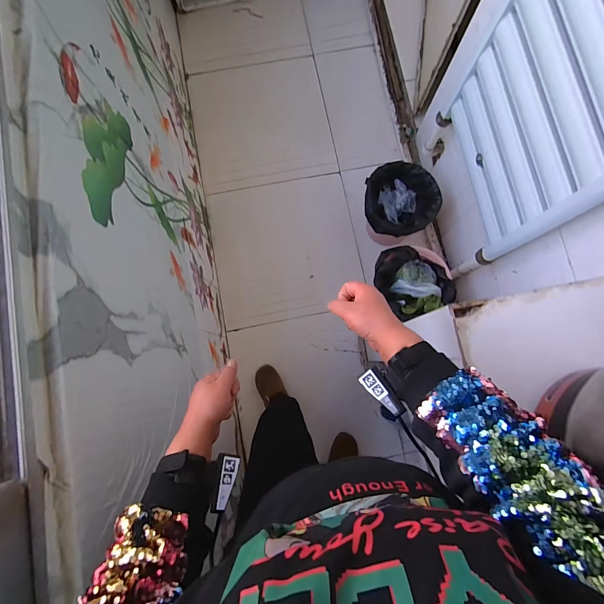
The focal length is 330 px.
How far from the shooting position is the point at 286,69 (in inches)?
62.24

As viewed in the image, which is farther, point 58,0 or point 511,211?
point 511,211

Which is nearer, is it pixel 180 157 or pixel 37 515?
pixel 37 515

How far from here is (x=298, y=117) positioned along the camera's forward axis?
1.542m

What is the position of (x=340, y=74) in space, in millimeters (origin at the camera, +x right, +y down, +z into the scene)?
(181, -1049, 1557)

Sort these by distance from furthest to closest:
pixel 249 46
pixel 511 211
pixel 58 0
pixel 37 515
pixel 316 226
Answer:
pixel 249 46 → pixel 316 226 → pixel 511 211 → pixel 58 0 → pixel 37 515

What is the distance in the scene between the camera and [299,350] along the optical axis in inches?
52.38

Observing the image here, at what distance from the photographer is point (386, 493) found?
31.5cm

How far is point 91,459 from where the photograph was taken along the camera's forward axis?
45.1cm

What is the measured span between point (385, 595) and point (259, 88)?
1.833 m

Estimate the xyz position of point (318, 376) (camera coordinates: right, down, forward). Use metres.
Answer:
(0.068, 0.308, 1.312)

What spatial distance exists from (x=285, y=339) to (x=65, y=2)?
106.9 cm

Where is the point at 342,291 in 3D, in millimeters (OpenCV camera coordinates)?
(62, -14, 497)

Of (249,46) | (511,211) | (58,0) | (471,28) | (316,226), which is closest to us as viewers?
(58,0)

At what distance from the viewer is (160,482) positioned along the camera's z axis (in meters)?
0.383

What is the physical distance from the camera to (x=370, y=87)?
1.540 meters

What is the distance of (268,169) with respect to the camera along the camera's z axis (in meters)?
1.469

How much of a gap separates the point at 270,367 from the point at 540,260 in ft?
3.071

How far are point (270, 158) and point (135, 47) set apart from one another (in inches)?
24.35

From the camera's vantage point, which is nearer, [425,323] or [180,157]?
[425,323]

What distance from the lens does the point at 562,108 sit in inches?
26.51

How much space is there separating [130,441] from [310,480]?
349 mm

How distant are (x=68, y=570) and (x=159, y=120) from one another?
1.117 m
